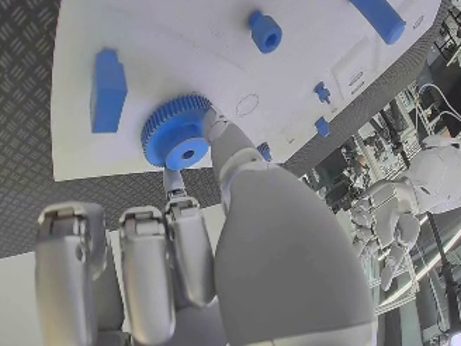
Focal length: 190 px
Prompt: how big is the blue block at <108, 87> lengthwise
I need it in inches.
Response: 1.3

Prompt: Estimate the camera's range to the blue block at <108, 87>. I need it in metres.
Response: 0.062

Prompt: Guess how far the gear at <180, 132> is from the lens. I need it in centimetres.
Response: 12.5

